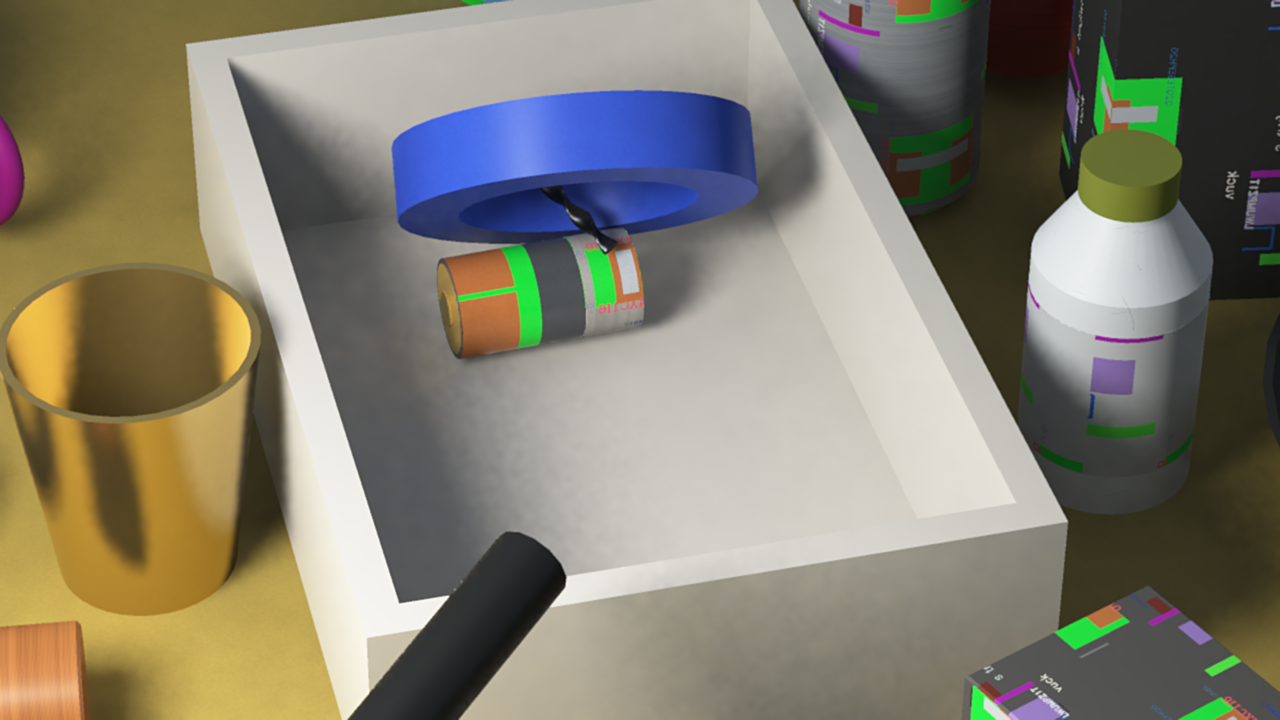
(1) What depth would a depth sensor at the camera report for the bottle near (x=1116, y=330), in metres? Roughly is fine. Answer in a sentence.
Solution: I'd estimate 1.2m.
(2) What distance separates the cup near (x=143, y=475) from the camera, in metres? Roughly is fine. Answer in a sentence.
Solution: The camera is 1.2m from the cup near (x=143, y=475).
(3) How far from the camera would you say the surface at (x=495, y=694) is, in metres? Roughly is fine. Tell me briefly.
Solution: Estimated at 1.1m.
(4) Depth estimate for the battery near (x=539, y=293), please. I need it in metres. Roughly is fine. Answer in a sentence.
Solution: It's roughly 1.3m from the lens.
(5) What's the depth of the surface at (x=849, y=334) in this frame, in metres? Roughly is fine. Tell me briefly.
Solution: Estimated at 1.3m.
